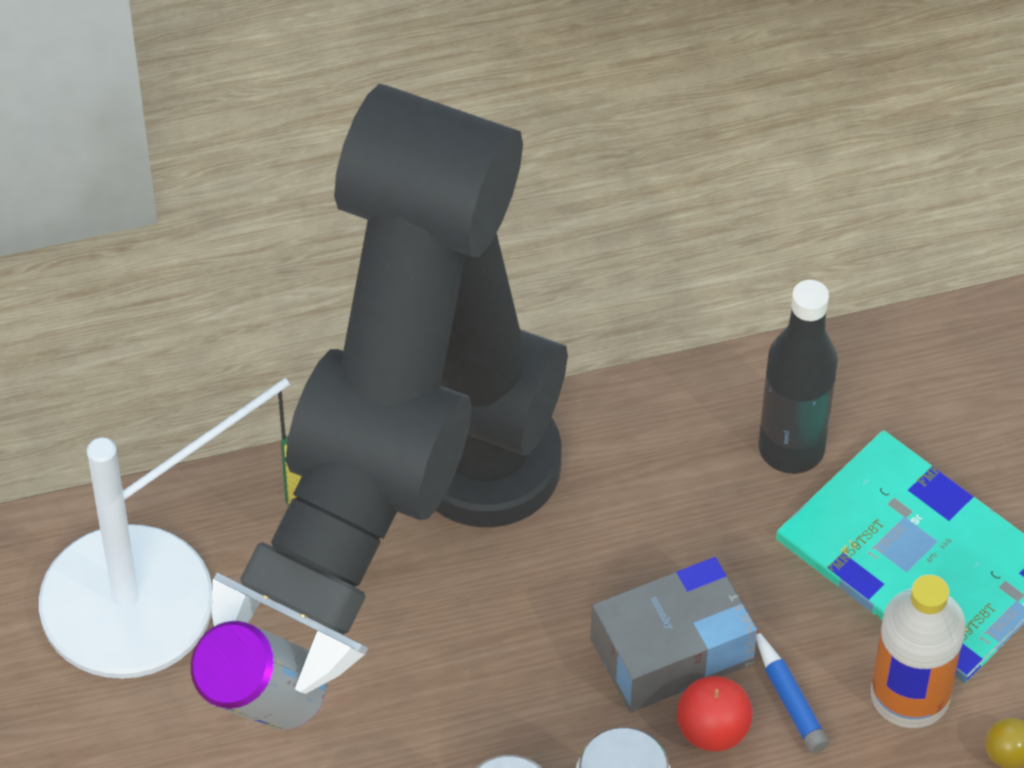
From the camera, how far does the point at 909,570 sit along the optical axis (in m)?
3.125

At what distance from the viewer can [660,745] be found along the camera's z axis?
2913mm

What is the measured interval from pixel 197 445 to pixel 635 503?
42.1 centimetres

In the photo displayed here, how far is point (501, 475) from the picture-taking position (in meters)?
3.146

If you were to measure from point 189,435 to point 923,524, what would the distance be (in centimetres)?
121.0

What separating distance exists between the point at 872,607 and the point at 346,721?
0.464m

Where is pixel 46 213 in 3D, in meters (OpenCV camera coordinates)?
(-0.544, -0.199, 4.209)

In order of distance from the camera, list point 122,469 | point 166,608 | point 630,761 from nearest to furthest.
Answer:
1. point 630,761
2. point 166,608
3. point 122,469

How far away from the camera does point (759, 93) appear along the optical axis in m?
4.400

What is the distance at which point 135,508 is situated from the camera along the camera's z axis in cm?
317.3

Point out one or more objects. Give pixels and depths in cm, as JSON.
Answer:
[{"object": "box", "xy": [672, 634], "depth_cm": 303.5}, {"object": "can", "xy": [253, 675], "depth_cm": 265.6}]

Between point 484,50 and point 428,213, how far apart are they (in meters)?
1.814

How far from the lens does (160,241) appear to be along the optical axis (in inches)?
168.12

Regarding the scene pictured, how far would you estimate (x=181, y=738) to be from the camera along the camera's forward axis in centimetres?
304.5

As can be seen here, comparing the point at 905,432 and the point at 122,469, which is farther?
the point at 122,469

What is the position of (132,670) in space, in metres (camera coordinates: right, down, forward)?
(-0.323, 0.244, 3.067)

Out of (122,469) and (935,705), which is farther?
(122,469)

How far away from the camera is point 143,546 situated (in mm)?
3135
